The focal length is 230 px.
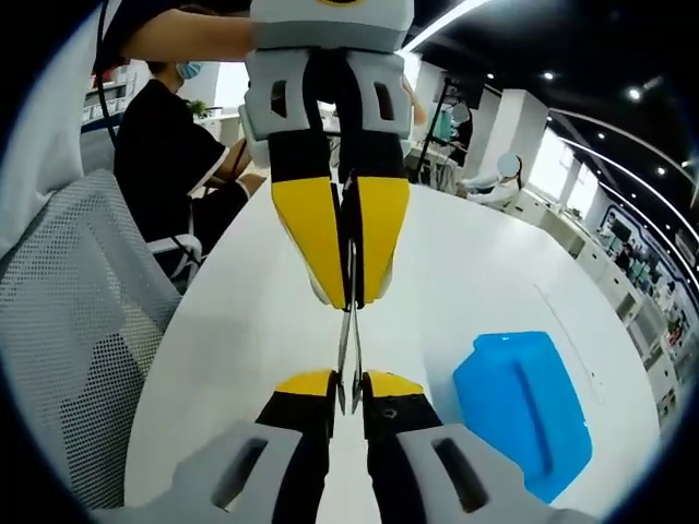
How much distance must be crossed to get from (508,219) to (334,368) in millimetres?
847

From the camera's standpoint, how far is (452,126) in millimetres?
1707

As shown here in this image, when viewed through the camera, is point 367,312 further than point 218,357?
Yes

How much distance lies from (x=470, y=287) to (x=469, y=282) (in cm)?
1.3

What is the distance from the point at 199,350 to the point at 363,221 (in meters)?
0.175

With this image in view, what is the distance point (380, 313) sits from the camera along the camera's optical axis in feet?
0.774

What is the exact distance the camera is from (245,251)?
0.267 metres

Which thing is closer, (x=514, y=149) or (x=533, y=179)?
(x=514, y=149)

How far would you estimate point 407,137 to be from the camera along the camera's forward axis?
84 millimetres

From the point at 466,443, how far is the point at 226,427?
0.152 m

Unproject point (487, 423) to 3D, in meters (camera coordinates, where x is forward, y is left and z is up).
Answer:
(0.121, -0.102, -0.118)

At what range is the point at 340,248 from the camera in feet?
0.252

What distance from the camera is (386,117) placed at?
0.083m

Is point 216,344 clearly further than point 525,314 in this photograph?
No

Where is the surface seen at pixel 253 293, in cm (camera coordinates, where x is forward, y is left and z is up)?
(22.0, 10.0, -2.7)

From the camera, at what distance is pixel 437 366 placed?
0.638ft

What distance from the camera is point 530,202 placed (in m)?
2.525
